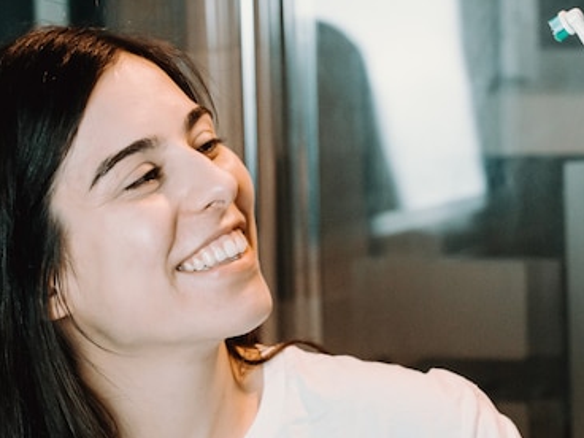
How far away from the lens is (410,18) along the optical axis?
2.07 m

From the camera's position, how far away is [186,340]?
1.25m

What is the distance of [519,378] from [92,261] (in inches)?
38.1

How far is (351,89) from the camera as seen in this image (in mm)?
2114

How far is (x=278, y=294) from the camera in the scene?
7.17 ft

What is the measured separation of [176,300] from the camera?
4.10ft

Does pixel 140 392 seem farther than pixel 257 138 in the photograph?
No

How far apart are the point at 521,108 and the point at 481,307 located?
318 millimetres

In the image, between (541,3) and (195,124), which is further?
(541,3)

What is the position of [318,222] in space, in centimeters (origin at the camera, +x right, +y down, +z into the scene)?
(4, 1, 216)

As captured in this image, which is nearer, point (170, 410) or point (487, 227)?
point (170, 410)

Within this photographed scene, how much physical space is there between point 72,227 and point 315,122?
91 centimetres

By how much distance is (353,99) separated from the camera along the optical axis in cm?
211

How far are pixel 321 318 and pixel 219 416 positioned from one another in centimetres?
84

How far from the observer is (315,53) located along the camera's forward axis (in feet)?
7.01

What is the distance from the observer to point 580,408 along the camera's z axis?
6.64 ft

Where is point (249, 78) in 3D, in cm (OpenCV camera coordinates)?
(-7, -23, 216)

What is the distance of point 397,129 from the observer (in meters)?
2.09

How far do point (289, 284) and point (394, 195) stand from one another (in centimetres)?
23

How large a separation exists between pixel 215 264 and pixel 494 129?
87 cm

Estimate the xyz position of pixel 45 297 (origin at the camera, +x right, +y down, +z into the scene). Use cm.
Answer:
(-24, 8, 132)
